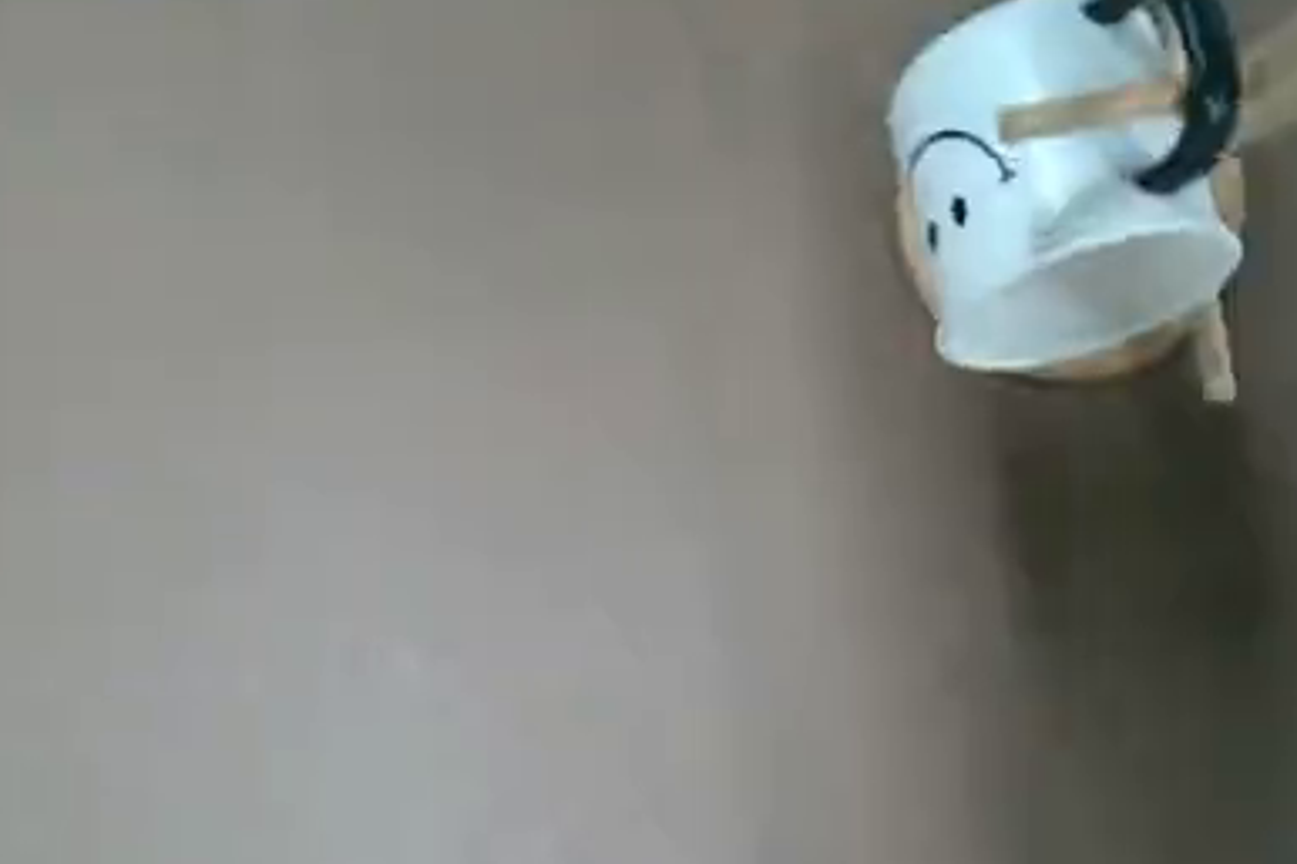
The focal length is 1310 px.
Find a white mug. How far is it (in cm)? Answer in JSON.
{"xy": [1050, 260], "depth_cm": 38.0}
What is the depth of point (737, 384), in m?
0.590
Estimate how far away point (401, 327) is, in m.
0.584
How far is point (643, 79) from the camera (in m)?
0.571
